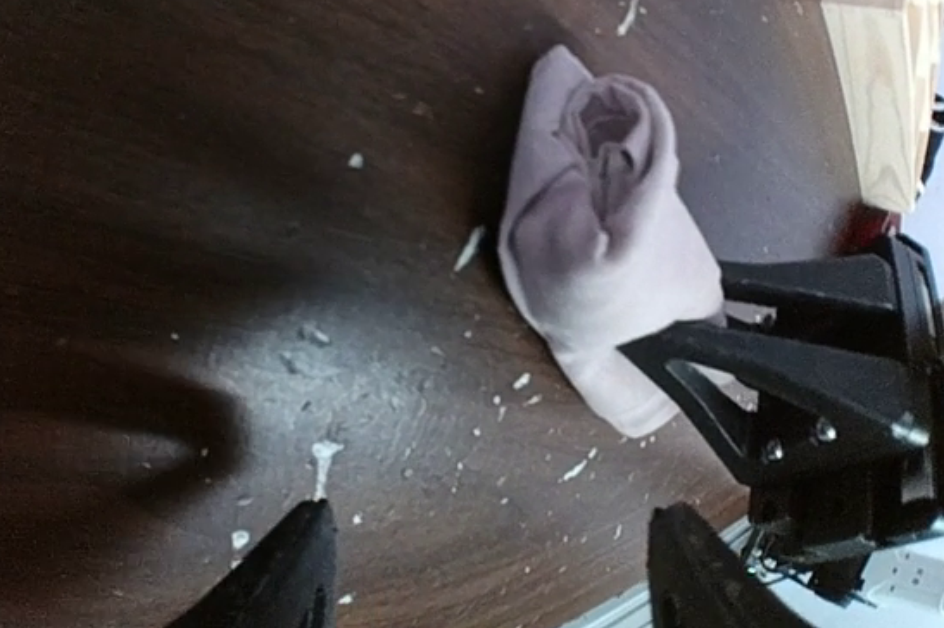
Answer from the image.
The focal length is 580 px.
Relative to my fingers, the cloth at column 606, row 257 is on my right.
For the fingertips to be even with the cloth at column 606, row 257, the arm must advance 3.2 centimeters.
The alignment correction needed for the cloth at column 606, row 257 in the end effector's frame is 2.0 centimeters right and 3.9 centimeters up.
